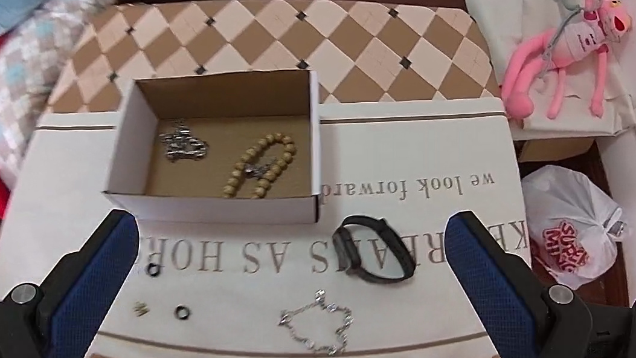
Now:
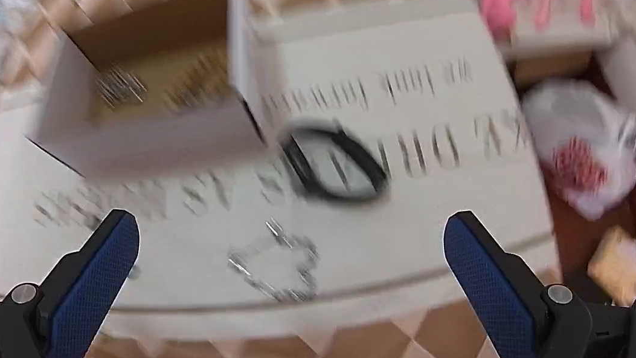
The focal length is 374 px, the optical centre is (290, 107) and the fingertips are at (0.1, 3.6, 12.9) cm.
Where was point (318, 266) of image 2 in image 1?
[350, 329]
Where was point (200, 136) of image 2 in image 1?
[268, 216]
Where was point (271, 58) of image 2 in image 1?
[328, 143]
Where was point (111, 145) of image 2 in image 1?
[181, 210]
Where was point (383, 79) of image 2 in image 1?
[420, 177]
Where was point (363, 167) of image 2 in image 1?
[397, 256]
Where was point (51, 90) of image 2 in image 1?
[117, 140]
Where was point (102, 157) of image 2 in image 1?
[171, 219]
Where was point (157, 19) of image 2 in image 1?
[229, 89]
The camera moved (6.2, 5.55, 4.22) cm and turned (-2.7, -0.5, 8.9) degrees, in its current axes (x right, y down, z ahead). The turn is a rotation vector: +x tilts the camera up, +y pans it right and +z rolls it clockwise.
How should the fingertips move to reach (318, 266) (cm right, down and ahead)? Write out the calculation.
Same point in image 1: (350, 329)
Lens distortion: too large to triangulate
Depth ≈ 23.8 cm
Right of the camera ≈ 1.9 cm
Down from the camera ≈ 10.8 cm
From the fingertips = (right, down, depth) - fingertips = (1.9, 10.8, 23.8) - (0.1, 3.6, 12.9) = (1.8, 7.2, 10.9) cm
Between the fingers? no
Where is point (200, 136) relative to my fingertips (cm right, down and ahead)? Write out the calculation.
Same point in image 1: (268, 216)
Lens distortion: small
Corrected for the turn = (268, 216) rotated by (2.7, 0.5, -8.9) degrees = (287, 199)
Parallax in x = 287 - 200 = 87 px
Pixels from centre = 287 - 290 = -3 px
Depth = (focal length · move right - pixels from centre · move ahead) / parallax = (374 · 6.2 - (-3) · 4.22) / 87 = (2318.8 - (-12.66)) / 87 = 2331.46 / 87 = 26.8 cm
Right of the camera ≈ -6.6 cm
Down from the camera ≈ 2.1 cm
From the fingertips = (right, down, depth) - fingertips = (-6.6, 2.1, 26.8) - (0.1, 3.6, 12.9) = (-6.7, -1.5, 13.9) cm
Between the fingers? no
